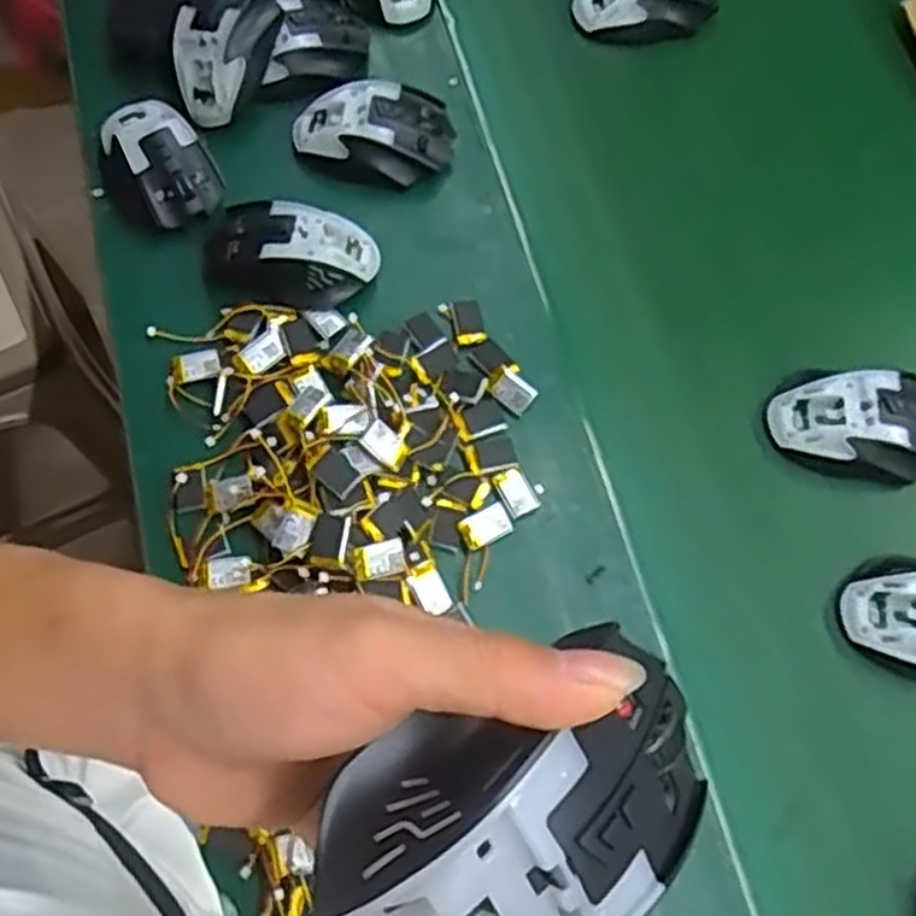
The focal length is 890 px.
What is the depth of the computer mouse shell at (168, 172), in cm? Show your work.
Endpoints: (160, 100), (160, 230)
True size ≈ 9.5 cm
Size in pixels = 230 − 100 = 130 px
Depth = focal length × true size ÷ size in pixels = 890 × 9.5 ÷ 130 = 65.0 cm
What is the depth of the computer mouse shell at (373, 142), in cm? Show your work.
Endpoints: (293, 122), (454, 154)
True size ≈ 12.1 cm
Size in pixels = √((454 − 293)² + (154 − 122)²) = 164 px
Depth = focal length × true size ÷ size in pixels = 890 × 12.1 ÷ 164 = 65.7 cm
